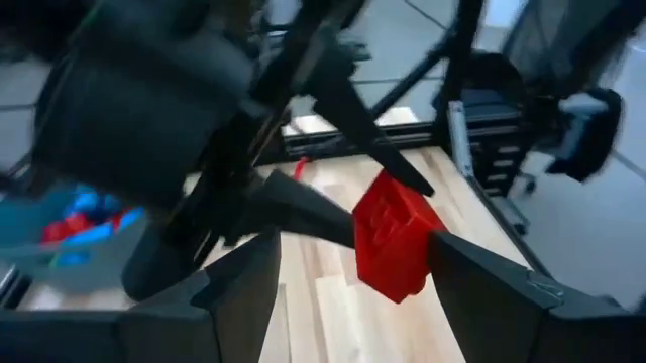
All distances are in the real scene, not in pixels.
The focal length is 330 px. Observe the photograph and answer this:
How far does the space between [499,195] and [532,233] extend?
97.1 centimetres

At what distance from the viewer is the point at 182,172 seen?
101mm

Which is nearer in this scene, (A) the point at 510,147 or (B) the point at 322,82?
(B) the point at 322,82

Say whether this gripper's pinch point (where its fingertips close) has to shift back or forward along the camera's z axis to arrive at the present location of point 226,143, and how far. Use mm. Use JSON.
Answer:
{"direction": "forward", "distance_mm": 25}

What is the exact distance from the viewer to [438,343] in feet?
1.32

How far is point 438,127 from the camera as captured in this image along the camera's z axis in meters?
0.71

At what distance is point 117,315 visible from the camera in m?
0.04

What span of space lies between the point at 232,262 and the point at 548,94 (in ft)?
2.79

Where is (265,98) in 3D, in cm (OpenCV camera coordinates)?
(-2.5, -3.6, 13.5)

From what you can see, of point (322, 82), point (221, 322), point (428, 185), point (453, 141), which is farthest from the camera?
point (453, 141)

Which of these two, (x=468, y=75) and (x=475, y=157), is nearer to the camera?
(x=468, y=75)

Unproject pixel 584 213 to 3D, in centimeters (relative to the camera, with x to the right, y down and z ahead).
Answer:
(137.9, 15.2, 172.1)

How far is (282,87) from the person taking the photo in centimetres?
13.3

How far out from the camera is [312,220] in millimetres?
144

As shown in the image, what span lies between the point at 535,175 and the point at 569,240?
1.467 feet

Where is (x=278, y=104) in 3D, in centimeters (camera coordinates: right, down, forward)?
(-2.0, -3.4, 13.8)

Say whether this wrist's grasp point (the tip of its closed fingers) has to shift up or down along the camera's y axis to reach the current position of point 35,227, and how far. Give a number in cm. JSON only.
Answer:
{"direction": "down", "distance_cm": 4.2}

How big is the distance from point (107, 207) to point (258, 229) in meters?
0.47

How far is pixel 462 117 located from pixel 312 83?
2.016 feet

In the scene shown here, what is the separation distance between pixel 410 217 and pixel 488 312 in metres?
0.04

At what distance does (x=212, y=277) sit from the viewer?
7.1 centimetres

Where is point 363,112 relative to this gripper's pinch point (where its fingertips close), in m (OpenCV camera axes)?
(0.005, -0.048, 0.020)

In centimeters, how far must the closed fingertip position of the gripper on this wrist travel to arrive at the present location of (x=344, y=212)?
5.5

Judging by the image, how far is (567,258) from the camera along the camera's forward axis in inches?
59.02

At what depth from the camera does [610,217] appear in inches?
67.17

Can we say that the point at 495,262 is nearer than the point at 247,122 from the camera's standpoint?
Yes

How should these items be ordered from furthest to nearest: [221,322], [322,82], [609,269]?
[609,269] > [322,82] > [221,322]
